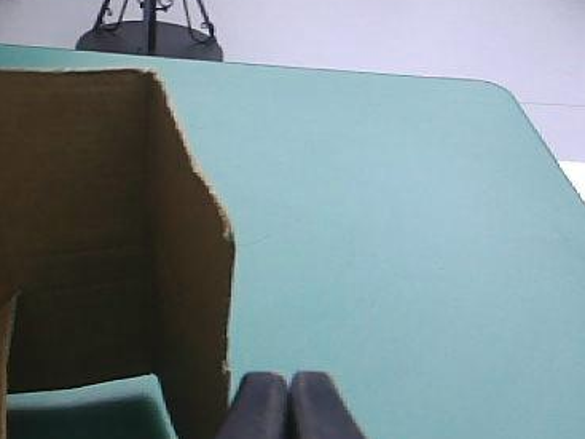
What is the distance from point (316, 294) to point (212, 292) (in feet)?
0.738

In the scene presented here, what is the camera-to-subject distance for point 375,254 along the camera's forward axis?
54.3 cm

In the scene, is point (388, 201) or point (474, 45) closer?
point (388, 201)

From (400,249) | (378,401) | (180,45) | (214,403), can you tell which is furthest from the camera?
(180,45)

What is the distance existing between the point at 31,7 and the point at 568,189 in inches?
103.13

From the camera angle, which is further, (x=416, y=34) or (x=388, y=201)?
(x=416, y=34)

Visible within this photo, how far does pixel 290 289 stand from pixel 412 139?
0.244 m

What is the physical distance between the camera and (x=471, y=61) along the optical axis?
2.818m

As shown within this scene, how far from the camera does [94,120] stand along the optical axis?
0.320m

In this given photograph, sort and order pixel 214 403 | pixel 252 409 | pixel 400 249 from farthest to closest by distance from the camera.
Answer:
pixel 400 249 → pixel 214 403 → pixel 252 409

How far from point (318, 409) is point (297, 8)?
3.042 meters

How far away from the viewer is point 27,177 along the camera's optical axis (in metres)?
0.327

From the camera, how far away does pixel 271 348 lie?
45.5 cm

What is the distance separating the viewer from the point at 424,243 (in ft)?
1.846

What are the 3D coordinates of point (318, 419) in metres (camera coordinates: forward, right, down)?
(0.101, 0.003, 0.026)

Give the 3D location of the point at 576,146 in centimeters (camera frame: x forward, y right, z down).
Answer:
(239.9, 85.3, -22.1)

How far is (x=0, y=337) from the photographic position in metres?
0.349

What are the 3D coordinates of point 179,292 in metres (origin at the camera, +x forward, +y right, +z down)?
(0.326, -0.047, 0.031)

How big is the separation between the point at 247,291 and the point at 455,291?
0.138m

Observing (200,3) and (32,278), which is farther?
(200,3)

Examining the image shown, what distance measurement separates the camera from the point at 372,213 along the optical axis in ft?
1.919

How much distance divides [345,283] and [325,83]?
30.3 centimetres

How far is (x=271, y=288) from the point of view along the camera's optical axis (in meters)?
0.500
